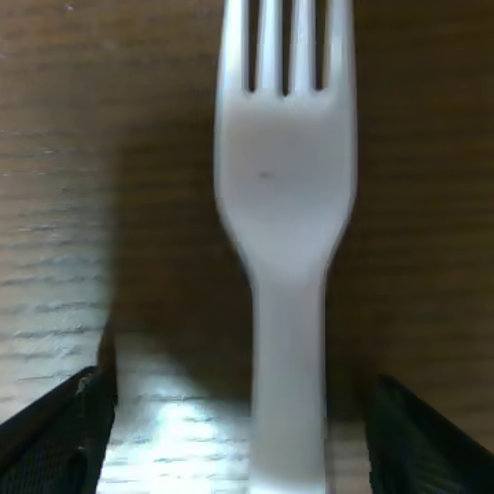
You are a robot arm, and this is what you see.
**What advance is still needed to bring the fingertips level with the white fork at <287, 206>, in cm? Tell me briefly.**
Still 0.8cm.

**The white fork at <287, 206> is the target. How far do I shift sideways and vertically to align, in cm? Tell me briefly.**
It needs 1.0cm right and 4.3cm up.

